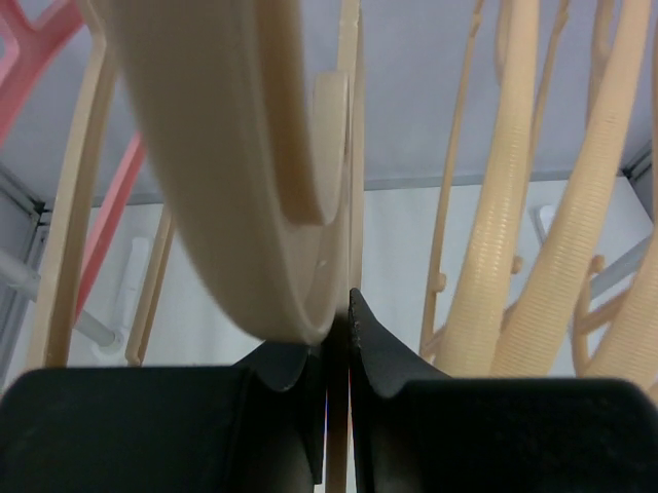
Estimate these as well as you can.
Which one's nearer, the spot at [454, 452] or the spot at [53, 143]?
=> the spot at [454, 452]
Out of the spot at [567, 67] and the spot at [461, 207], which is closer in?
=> the spot at [567, 67]
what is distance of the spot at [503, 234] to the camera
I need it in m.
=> about 0.146 m
